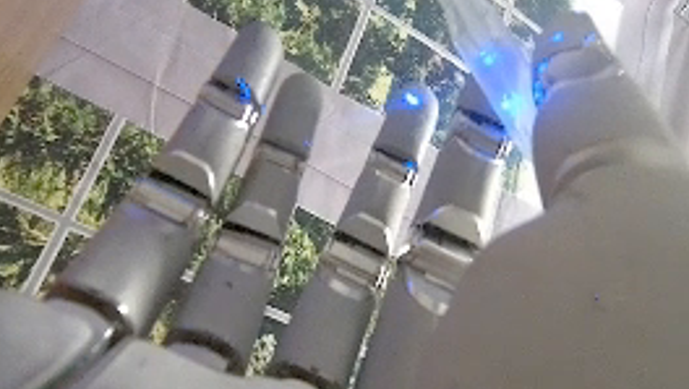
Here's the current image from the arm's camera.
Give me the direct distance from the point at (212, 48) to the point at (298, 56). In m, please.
about 0.101 metres
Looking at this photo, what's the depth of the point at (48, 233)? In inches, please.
about 22.8 inches
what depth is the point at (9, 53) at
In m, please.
about 0.528 metres
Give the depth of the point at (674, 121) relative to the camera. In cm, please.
about 92.4 centimetres
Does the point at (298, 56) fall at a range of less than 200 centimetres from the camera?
yes
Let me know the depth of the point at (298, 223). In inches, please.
about 26.3 inches
